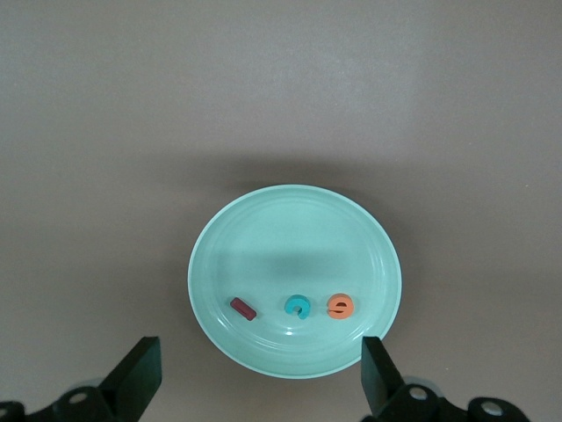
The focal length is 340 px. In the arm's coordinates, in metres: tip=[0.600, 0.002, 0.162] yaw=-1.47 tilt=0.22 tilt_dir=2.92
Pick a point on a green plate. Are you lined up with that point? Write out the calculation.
Green plate: at (285, 241)
Where the gripper would land: (284, 229)
Gap right in the picture ~ 0.001 m
Gap up in the picture ~ -0.012 m
Picture right, in the arm's axes = (cos(yaw), sin(yaw)) = (cos(-1.47), sin(-1.47)) = (0.101, -0.995)
Picture up, in the arm's axes = (-sin(yaw), cos(yaw)) = (0.995, 0.101)
Move = gap right * picture right + gap up * picture up = 0.001 * (0.101, -0.995) + (-0.012) * (0.995, 0.101) = (-0.012, -0.002) m
New position = tip + move = (0.600, 0.002) + (-0.012, -0.002) = (0.588, 0.000) m
Distance to move = sqrt((-0.012)**2 + (-0.002)**2) = 0.012 m
Lined up (within 0.02 m)? 0.012 < 0.02, so yes
